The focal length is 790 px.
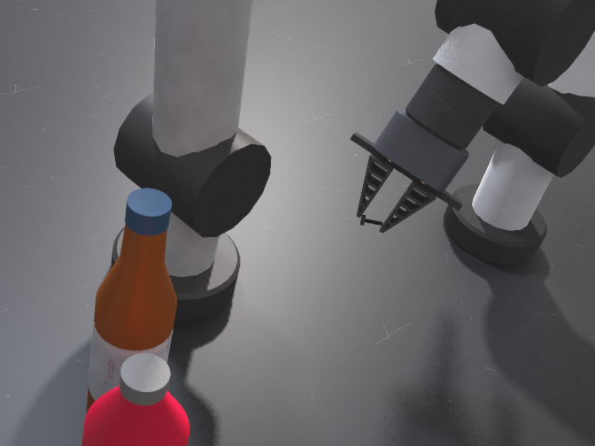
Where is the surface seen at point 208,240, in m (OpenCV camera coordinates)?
(-0.084, 0.016, 0.744)

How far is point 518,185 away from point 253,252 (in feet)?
1.00

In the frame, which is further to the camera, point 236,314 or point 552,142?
point 552,142

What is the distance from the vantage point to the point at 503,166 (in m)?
0.90

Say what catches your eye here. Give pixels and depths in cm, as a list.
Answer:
- bottle (134, 295): 55.0 cm

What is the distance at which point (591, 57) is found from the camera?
0.84 m

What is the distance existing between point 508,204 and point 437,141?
11.31 inches

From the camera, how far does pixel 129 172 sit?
70.9cm

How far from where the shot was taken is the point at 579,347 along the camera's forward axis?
0.86 meters

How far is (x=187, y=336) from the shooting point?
2.456 ft

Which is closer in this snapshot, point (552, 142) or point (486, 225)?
point (552, 142)

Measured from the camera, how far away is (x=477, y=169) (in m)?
1.10

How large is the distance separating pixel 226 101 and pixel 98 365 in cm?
23.1

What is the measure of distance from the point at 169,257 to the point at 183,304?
0.153 feet

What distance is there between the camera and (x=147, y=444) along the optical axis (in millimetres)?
484

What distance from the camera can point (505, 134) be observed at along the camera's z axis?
0.88 meters

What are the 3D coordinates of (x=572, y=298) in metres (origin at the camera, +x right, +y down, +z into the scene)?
(0.314, 0.087, 0.924)

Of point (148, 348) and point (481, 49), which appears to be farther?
point (481, 49)
